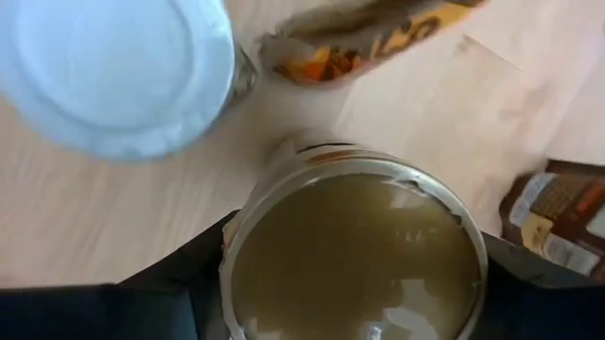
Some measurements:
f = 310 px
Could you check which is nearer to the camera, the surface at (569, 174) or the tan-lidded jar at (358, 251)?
tan-lidded jar at (358, 251)
